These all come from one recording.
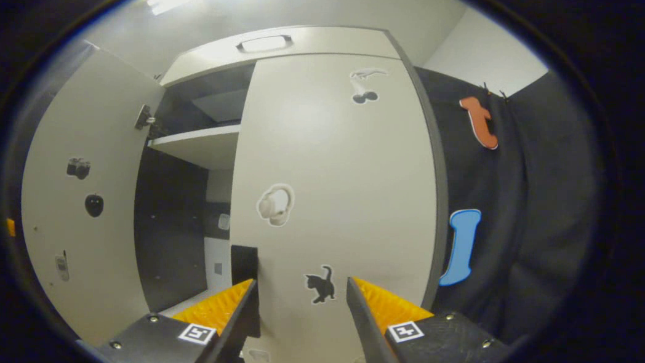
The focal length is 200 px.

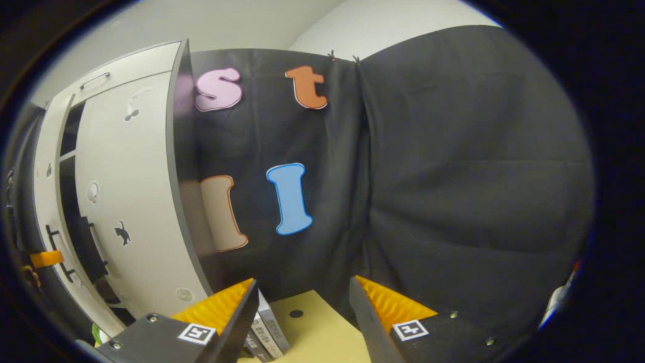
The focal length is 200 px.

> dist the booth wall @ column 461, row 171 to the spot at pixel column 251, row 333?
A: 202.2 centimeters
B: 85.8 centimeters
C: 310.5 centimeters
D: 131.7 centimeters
B: 85.8 centimeters
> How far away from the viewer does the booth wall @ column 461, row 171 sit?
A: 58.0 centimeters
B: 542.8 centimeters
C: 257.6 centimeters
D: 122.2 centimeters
A: 58.0 centimeters
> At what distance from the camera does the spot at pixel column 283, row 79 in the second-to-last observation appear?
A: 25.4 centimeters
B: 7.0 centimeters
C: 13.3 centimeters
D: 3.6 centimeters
A: 25.4 centimeters
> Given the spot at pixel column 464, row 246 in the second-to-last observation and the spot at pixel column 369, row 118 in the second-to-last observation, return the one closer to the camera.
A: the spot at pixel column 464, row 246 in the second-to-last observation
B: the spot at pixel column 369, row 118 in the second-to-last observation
B: the spot at pixel column 369, row 118 in the second-to-last observation
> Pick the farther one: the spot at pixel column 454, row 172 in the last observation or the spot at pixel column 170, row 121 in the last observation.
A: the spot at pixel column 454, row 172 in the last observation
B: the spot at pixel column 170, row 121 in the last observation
A: the spot at pixel column 454, row 172 in the last observation
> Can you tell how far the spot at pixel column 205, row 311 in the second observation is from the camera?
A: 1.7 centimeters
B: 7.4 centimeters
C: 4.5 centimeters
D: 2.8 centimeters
B: 7.4 centimeters
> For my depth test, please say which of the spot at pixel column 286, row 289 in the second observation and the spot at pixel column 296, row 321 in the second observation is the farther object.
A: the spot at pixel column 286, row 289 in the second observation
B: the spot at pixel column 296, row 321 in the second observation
A: the spot at pixel column 286, row 289 in the second observation
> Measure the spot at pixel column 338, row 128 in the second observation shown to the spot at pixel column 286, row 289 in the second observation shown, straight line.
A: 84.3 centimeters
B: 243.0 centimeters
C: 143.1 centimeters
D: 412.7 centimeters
A: 84.3 centimeters
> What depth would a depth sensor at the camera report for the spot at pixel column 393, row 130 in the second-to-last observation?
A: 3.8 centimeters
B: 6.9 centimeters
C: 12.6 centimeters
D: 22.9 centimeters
D: 22.9 centimeters
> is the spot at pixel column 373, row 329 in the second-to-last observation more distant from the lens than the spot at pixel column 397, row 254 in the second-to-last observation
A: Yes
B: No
B: No
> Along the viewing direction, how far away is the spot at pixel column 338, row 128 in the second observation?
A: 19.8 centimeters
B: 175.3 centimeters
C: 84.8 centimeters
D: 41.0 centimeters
C: 84.8 centimeters
